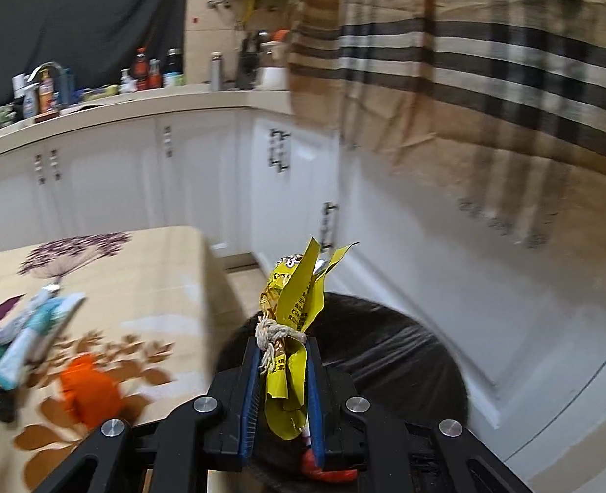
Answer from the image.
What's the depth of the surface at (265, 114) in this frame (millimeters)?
Around 920 mm
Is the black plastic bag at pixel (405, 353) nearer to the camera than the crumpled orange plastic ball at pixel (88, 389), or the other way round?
The crumpled orange plastic ball
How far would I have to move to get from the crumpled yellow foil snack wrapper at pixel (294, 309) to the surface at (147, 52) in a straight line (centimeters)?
Around 169.5 cm
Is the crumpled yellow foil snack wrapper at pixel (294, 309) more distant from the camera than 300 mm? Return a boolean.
False
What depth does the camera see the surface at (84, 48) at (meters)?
Around 1.002 m
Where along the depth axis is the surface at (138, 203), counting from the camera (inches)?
Around 40.0 in
